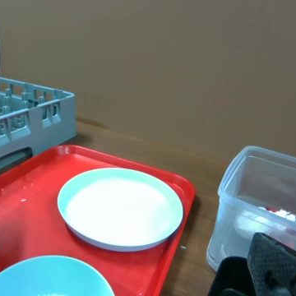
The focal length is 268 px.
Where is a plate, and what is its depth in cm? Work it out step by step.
Location: (119, 205)
Edges: (58, 209), (183, 209)
Span in pixels = 183 - 58 = 125 px
Real span ≈ 18.0 cm
Depth = focal length * real span / span in pixels = 268 * 18.0 / 125 = 38.6 cm
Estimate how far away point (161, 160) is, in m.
0.577
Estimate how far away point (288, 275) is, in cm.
7.3
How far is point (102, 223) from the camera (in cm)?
37.6
